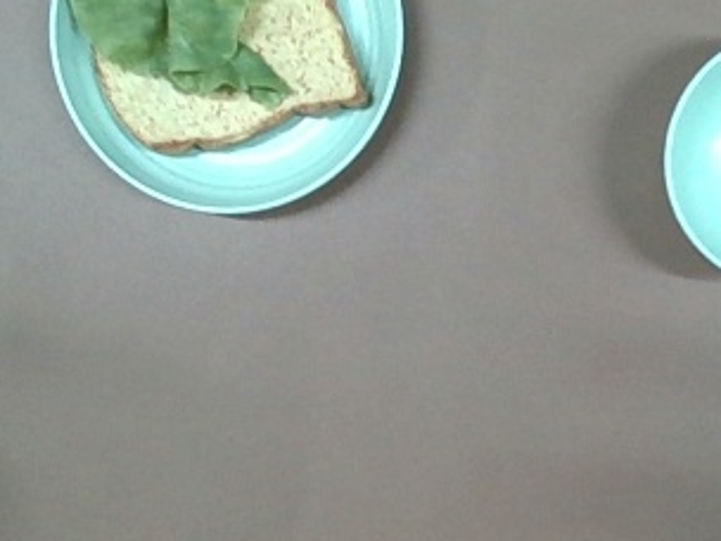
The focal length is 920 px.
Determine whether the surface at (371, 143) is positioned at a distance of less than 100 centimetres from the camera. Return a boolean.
True

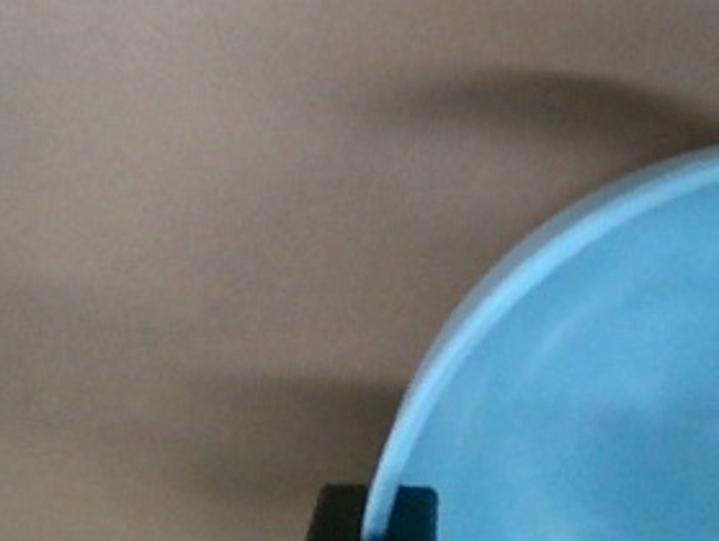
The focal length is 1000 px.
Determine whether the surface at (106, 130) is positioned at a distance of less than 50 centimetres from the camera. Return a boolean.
True

